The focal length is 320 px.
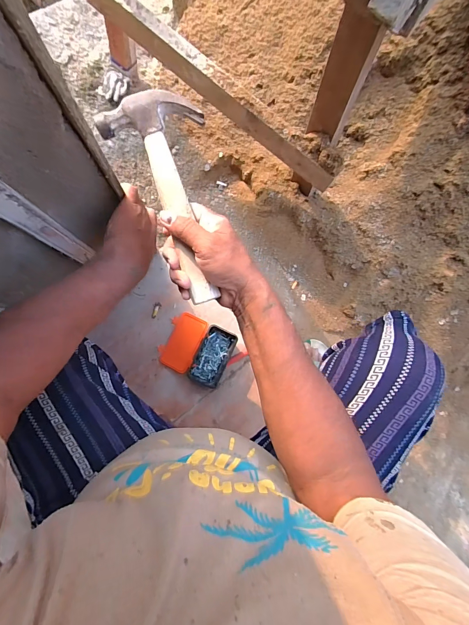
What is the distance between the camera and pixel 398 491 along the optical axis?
89.3 centimetres

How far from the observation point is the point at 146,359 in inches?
31.74

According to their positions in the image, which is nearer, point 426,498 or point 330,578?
point 330,578

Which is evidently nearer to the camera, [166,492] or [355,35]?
[166,492]

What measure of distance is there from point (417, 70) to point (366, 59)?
0.315 meters

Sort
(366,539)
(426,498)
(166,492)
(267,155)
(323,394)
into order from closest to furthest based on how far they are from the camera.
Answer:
(366,539), (166,492), (323,394), (267,155), (426,498)

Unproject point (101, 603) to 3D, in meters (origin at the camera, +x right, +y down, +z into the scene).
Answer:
(-0.077, 0.168, 0.183)

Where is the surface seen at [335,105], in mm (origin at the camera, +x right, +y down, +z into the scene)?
(178, -363, 553)

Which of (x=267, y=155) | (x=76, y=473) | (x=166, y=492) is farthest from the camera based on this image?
(x=267, y=155)

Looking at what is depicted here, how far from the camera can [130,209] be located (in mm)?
462

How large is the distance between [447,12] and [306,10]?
0.966ft

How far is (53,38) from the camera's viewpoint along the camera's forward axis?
88.8cm

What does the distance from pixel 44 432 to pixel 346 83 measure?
70.5cm

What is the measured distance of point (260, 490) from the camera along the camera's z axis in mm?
306

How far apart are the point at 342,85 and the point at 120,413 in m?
0.642

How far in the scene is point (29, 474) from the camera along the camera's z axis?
0.442 m

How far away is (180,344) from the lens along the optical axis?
0.806 metres

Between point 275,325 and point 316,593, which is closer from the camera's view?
point 316,593

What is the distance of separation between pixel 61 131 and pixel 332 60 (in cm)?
43.1

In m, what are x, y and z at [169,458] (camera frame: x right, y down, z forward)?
(-0.076, 0.170, 0.368)

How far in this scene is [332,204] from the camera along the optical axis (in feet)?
2.578

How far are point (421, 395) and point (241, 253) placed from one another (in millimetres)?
268

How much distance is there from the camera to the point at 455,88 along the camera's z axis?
0.642 metres
